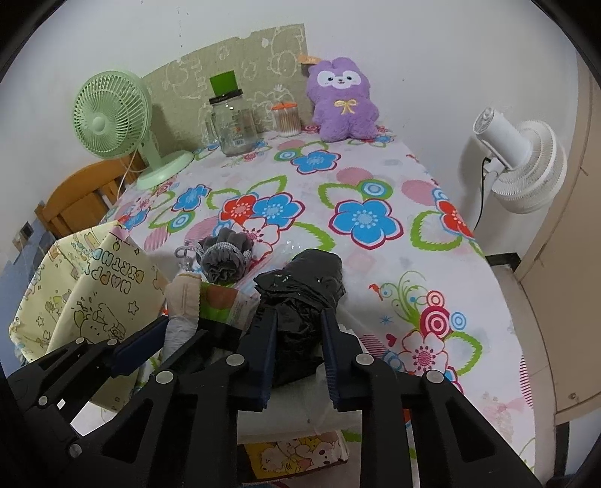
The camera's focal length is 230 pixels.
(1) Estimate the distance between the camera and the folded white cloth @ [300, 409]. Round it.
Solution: 10 centimeters
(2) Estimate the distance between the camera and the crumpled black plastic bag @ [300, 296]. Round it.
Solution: 13 centimeters
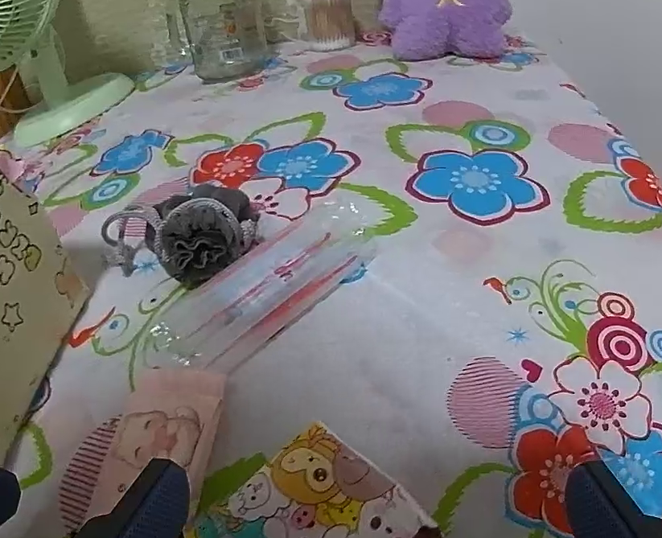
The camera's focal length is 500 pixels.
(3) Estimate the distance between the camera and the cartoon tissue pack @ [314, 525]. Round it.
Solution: 11 centimeters
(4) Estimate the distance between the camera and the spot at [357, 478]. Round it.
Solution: 12 centimeters
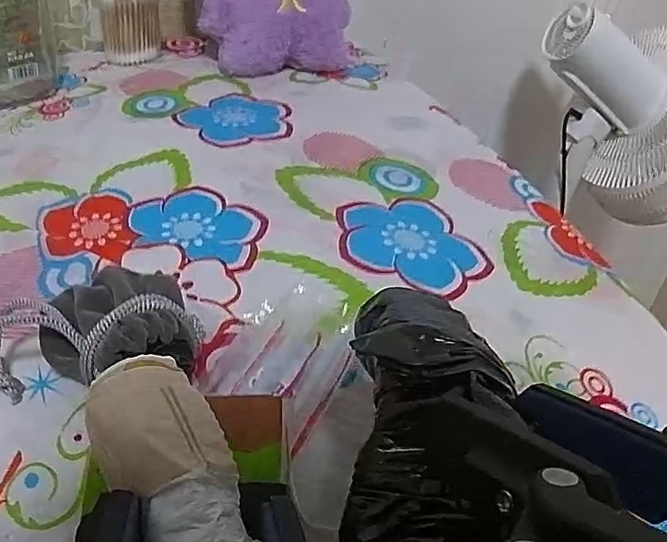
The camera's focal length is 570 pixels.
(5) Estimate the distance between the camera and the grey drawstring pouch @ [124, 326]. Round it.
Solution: 18 centimeters
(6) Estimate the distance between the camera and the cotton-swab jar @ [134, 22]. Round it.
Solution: 46 centimeters
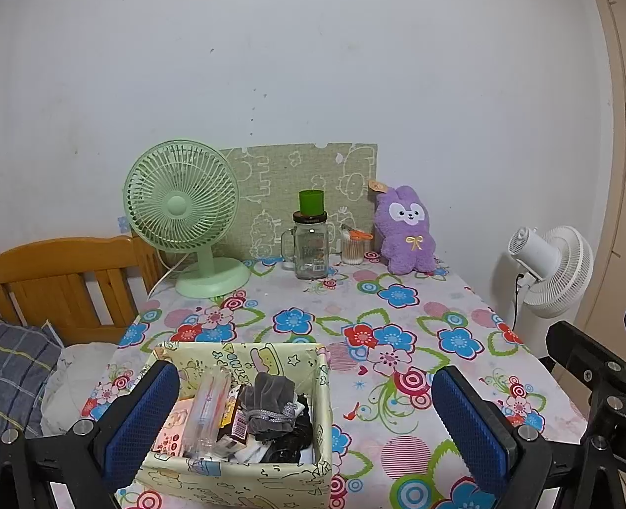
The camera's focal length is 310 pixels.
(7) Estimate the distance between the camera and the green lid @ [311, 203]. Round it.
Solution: 62 centimeters
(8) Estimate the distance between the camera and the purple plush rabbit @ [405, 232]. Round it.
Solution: 67 centimeters
